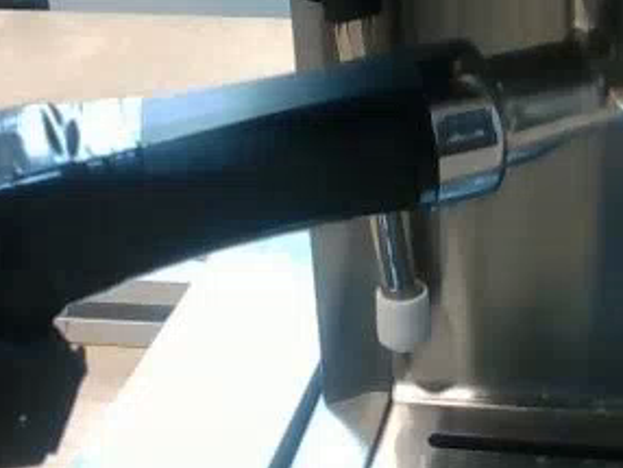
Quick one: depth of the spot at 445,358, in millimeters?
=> The camera is 330 millimeters from the spot at 445,358.
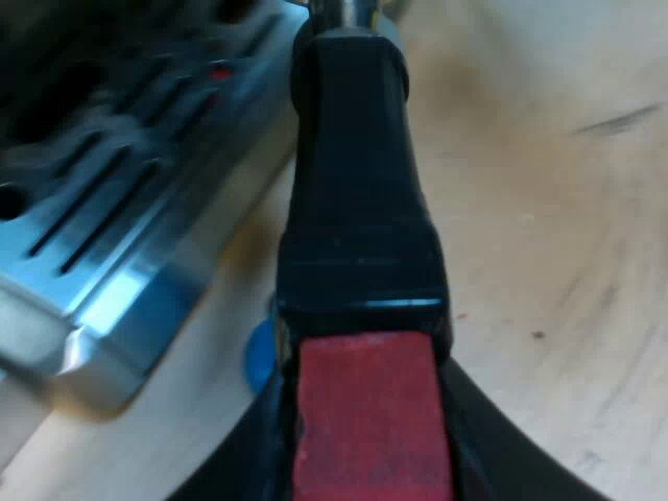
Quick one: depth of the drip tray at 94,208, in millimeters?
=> The camera is 268 millimeters from the drip tray at 94,208.
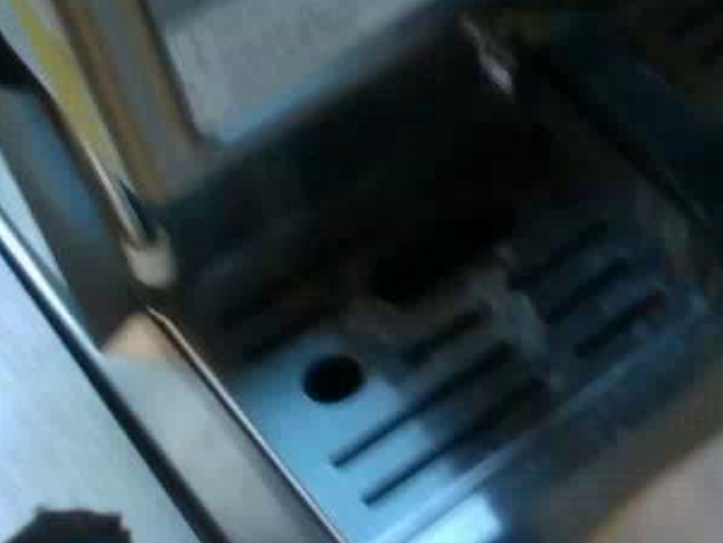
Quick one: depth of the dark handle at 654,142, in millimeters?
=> The camera is 296 millimeters from the dark handle at 654,142.
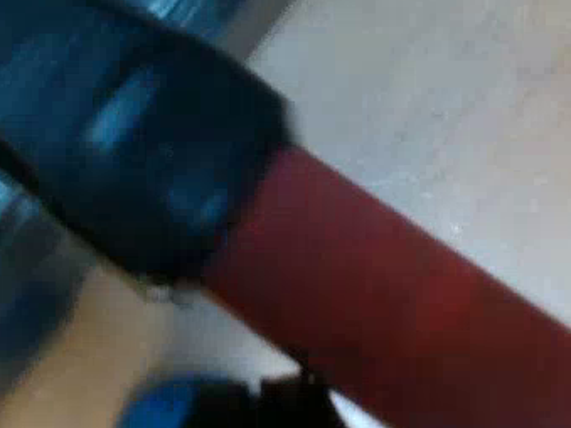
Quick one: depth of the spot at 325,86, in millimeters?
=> The camera is 314 millimeters from the spot at 325,86.
